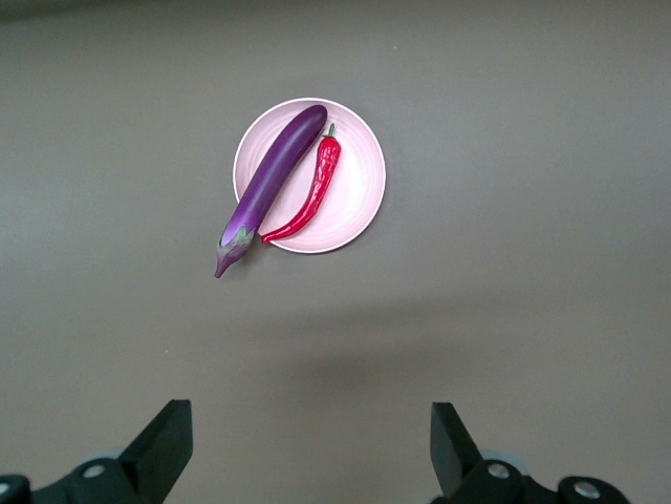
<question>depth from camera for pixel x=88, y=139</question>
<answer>It's 22.0 inches away.</answer>
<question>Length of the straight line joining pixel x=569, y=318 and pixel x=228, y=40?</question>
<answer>About 23.1 inches.</answer>
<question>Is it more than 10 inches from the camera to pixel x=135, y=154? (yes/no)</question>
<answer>Yes.</answer>
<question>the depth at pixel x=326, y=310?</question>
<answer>Maybe 21.9 inches.</answer>
